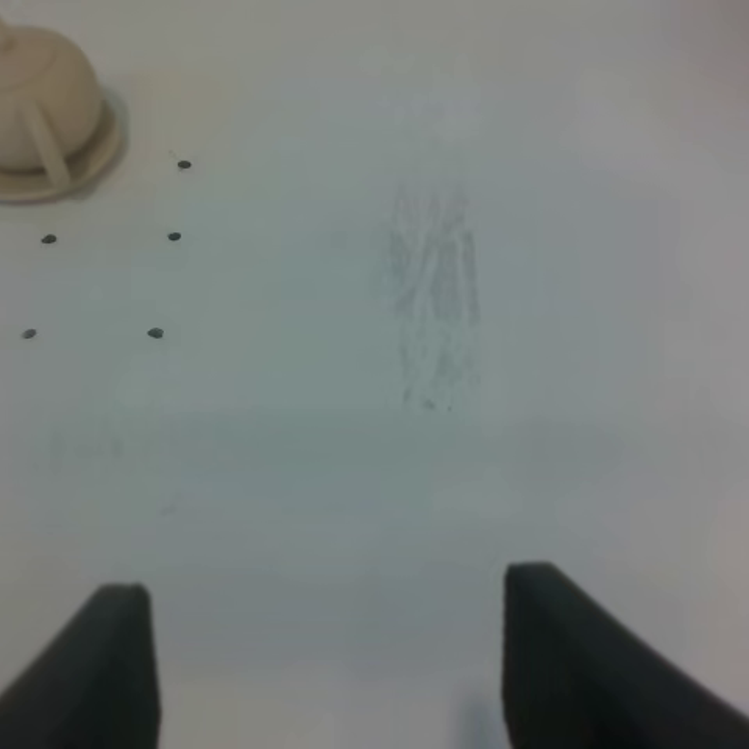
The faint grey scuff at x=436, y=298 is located 15.2 inches from the end effector's fingertips.
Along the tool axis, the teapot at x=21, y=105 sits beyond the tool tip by 17.0 inches.
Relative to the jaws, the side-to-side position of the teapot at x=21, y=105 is 5.1 inches to the left.
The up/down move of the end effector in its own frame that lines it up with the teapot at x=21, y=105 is 0.4 inches up.
